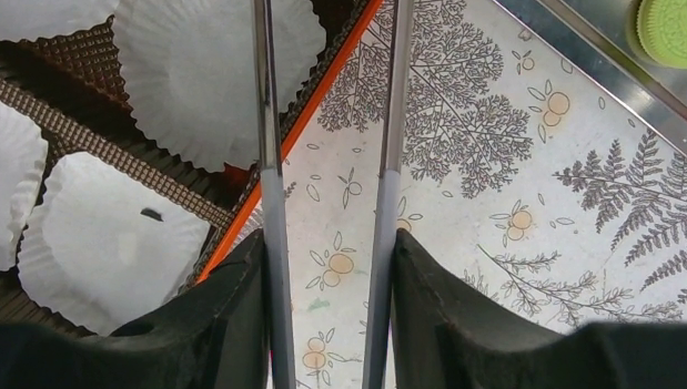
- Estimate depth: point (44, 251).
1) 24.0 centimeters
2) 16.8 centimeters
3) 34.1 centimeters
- 1
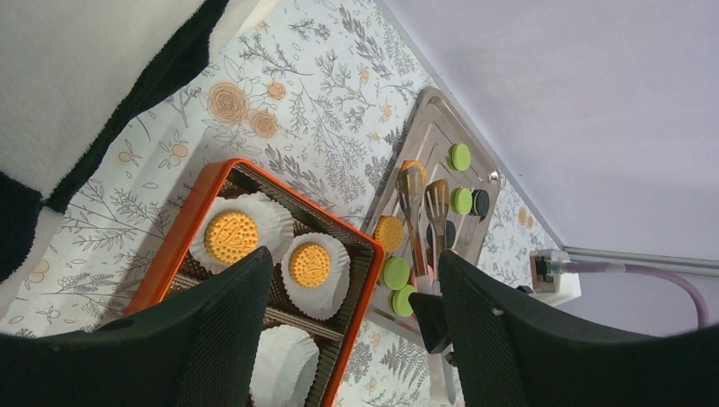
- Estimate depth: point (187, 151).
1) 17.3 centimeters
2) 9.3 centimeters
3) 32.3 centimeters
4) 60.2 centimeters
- 3
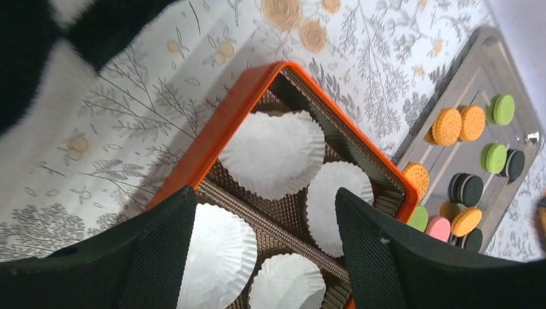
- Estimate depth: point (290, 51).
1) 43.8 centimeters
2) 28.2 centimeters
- 2
